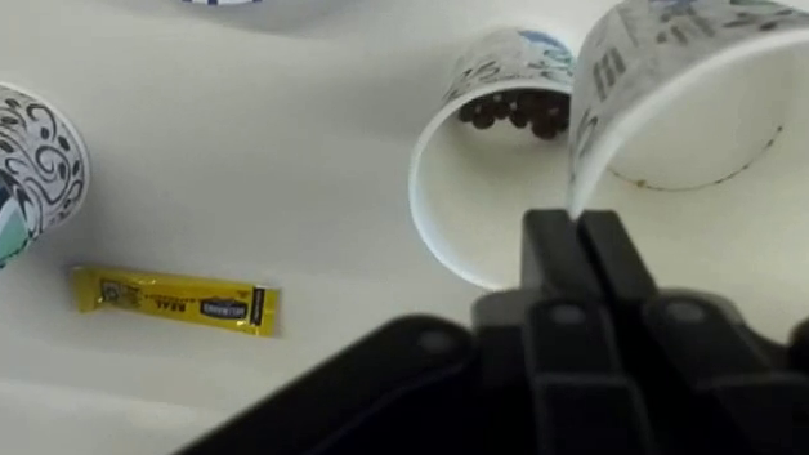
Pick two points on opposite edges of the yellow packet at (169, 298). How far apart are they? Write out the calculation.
Actual size ~ 11.2 cm
Edge pixels: (72, 285), (276, 313)
Size in pixels = sqrt((276 - 72)**2 + (313 - 285)**2) = 206 px
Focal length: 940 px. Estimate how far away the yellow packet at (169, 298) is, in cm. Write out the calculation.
Depth = focal length * actual size / size in pixels = 940 * 11.2 / 206 = 51.1 cm
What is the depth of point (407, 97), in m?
0.456
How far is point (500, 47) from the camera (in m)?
0.395
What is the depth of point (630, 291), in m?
0.138
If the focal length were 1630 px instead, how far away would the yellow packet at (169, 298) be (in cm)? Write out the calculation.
Depth = focal length * actual size / size in pixels = 1630 * 11.2 / 206 = 88.6 cm
